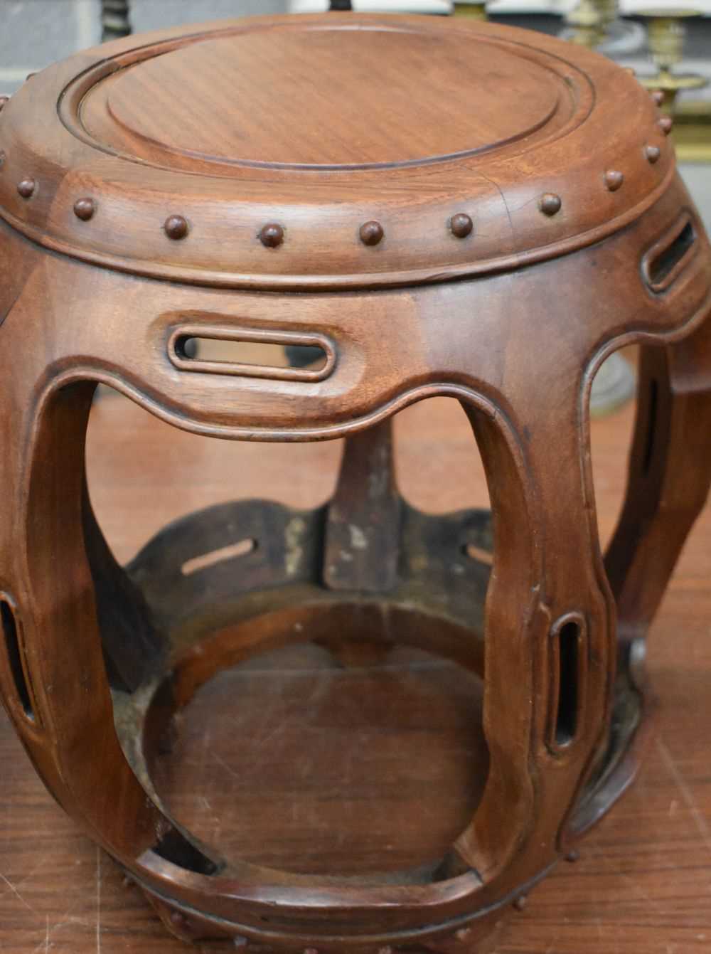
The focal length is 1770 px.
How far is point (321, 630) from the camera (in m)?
1.337
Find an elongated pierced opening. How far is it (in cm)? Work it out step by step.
Position in the image: (567, 682)
Endpoints: (563, 747), (571, 620)
Size in the image = √((571 - 563)² + (747 - 620)²) = 127 px
Actual size ≈ 7.2 cm
Depth = focal length · actual size / size in the image = 1770 · 7.2 / 127 = 100.3 cm
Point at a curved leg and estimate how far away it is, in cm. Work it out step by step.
Position in the image: (542, 627)
Endpoints: (522, 883), (553, 371)
Size in the image = √((553 - 522)² + (883 - 371)²) = 513 px
Actual size ≈ 27.4 cm
Depth = focal length · actual size / size in the image = 1770 · 27.4 / 513 = 94.5 cm
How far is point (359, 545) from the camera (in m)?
1.346
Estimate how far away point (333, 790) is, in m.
1.236
